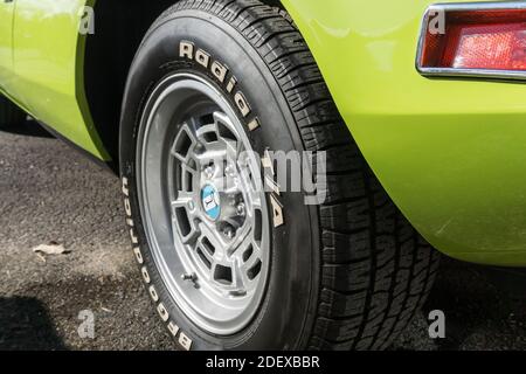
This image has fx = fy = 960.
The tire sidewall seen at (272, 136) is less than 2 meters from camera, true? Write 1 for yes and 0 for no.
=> 1
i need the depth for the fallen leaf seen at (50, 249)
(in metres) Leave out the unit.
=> 1.91
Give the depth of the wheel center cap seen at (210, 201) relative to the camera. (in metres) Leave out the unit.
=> 1.58
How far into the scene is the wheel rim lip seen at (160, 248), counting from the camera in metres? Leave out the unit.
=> 1.70
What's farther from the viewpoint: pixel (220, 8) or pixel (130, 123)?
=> pixel (130, 123)
